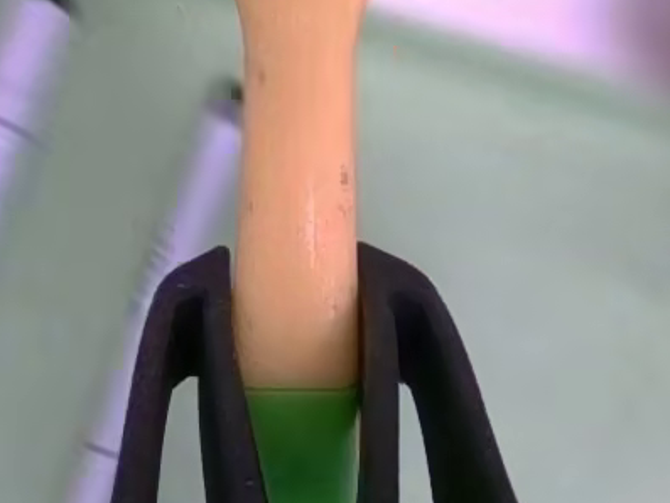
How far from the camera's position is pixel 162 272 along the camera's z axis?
271 mm

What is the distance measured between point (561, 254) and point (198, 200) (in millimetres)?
89

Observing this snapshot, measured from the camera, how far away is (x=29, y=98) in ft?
0.922

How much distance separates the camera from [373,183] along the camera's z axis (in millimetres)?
279

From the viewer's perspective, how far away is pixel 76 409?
26.2cm

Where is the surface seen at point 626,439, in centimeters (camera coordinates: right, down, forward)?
(6.7, 4.4, 26.5)

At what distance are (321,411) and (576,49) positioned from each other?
0.623 feet

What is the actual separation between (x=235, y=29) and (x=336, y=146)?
0.165 m

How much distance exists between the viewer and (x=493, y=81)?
287mm

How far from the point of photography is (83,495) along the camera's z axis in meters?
0.256

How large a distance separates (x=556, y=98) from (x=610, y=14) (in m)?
0.030

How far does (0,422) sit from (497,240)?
5.08 inches

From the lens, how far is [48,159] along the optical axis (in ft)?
0.912

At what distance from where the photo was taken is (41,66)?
0.283 meters

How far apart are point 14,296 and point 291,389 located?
0.519 ft

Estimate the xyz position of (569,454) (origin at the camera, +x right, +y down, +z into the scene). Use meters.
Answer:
(0.054, 0.048, 0.263)

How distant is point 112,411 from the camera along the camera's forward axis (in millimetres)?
262

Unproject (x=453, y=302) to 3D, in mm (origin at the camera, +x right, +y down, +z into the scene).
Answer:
(27, 13, 272)
